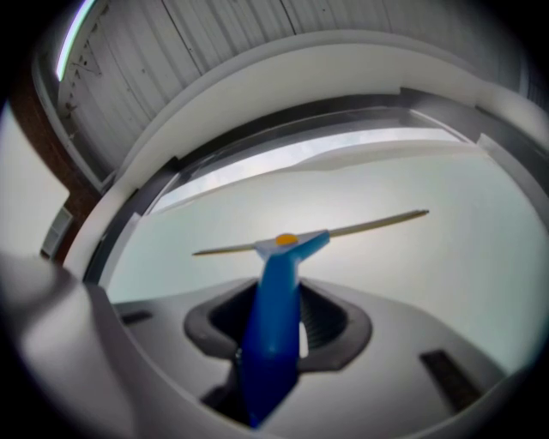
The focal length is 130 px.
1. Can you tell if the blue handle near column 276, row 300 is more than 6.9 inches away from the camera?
No.
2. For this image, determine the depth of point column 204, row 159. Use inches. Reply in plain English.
The depth is 30.5 inches.
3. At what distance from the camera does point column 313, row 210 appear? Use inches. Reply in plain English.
It's 7.4 inches away.
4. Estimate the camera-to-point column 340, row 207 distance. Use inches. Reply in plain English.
Roughly 6.9 inches from the viewpoint.
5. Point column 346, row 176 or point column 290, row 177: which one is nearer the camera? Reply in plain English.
Point column 346, row 176 is in front.
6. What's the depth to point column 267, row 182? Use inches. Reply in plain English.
The depth is 10.9 inches.
